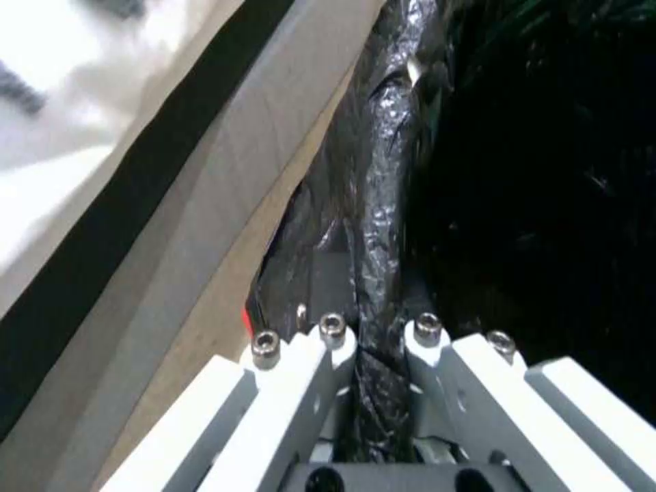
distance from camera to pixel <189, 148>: 16.8 inches
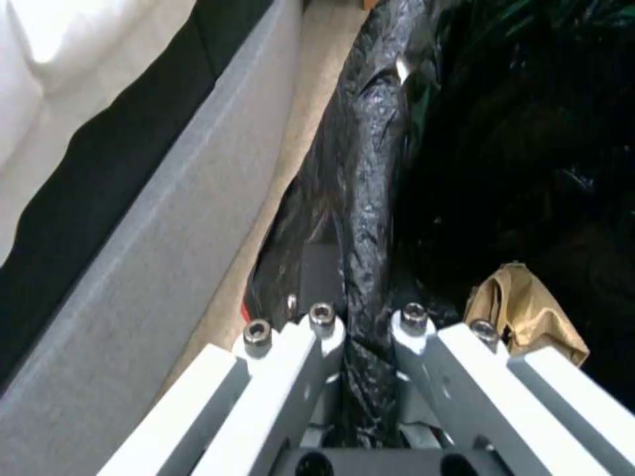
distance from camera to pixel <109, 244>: 13.6 inches
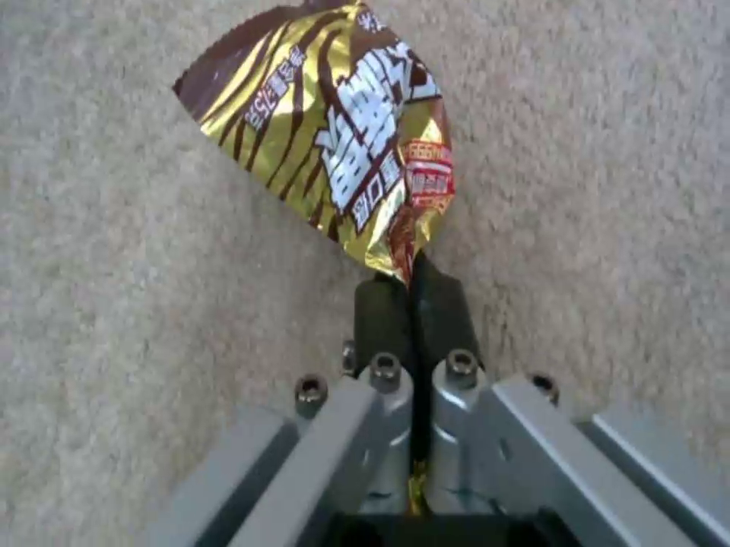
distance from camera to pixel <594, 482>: 2.4 inches
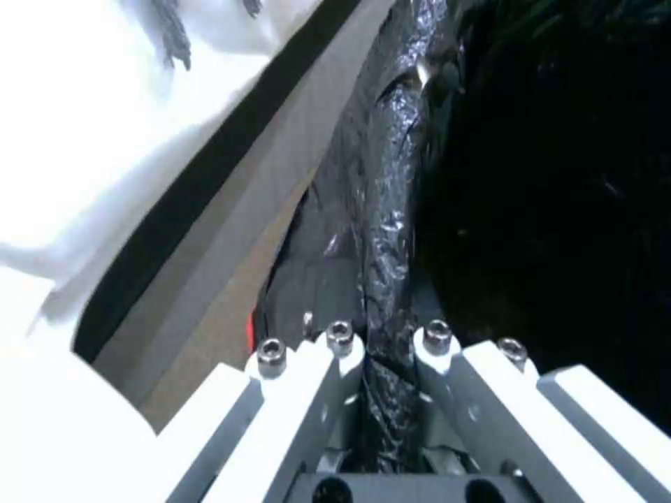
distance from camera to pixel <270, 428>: 2.6 inches
